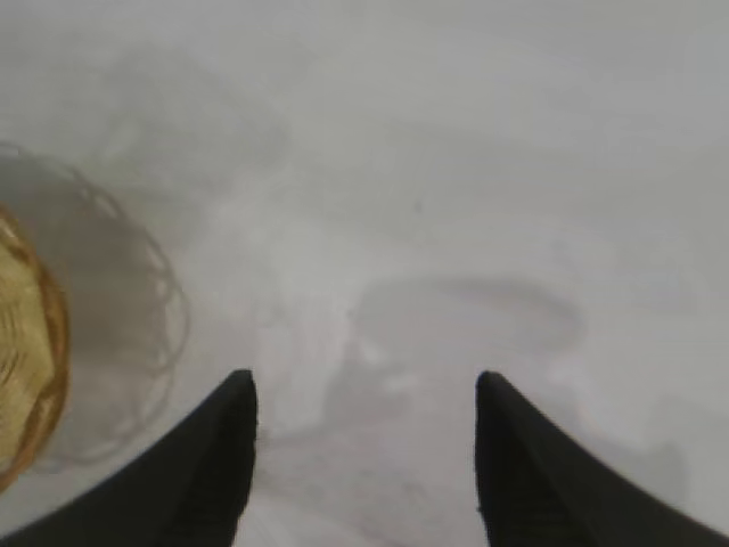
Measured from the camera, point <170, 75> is 0.297 meters away.
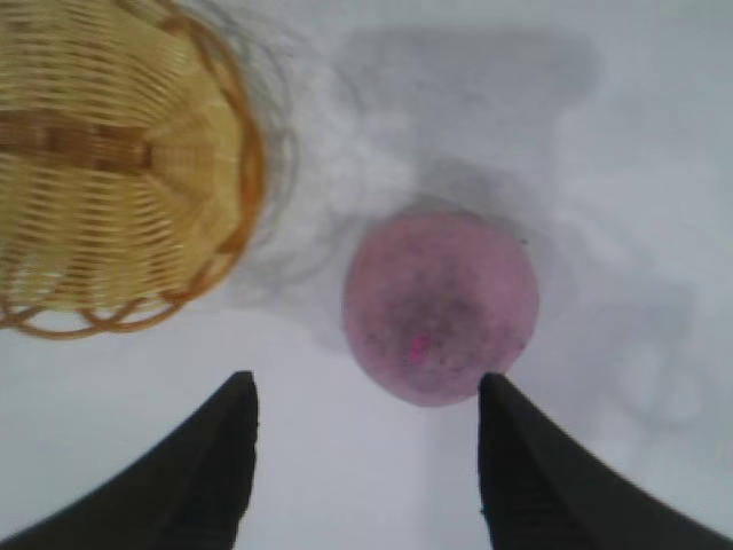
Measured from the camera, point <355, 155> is 0.228 meters away.
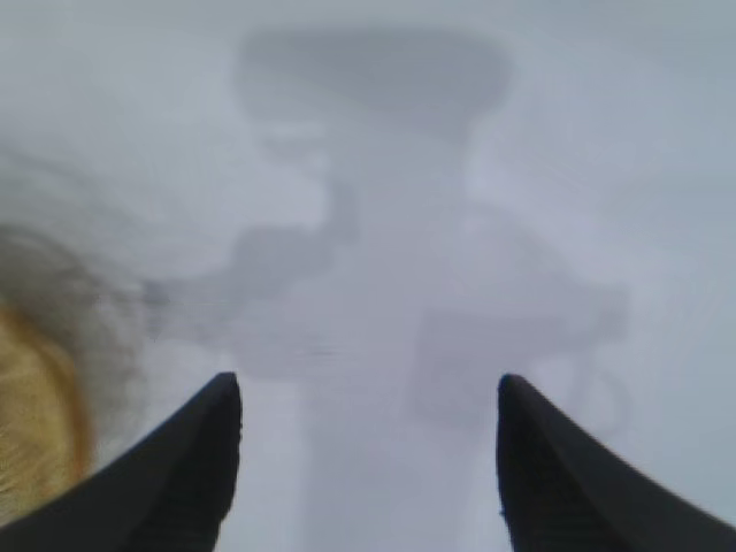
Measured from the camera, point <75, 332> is 0.220 meters away.
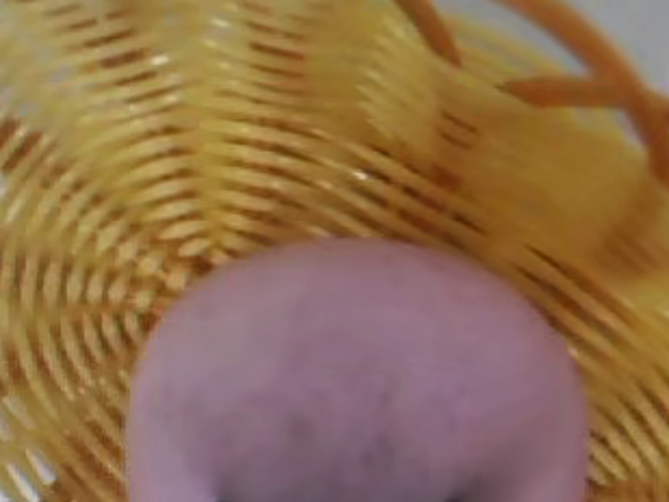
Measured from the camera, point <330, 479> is 0.116 meters away.
